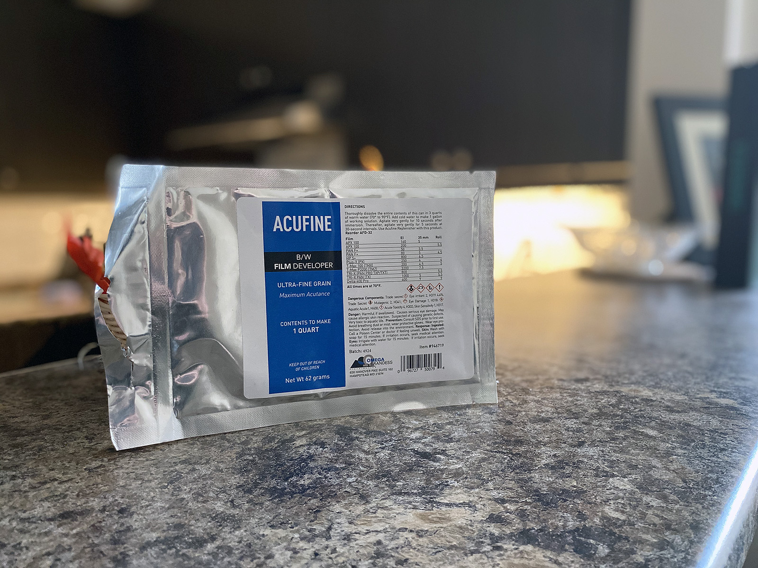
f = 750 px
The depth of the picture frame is 1097 mm.
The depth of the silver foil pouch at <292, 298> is 327 mm.
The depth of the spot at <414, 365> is 341 mm.
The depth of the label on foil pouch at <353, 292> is 335 mm.
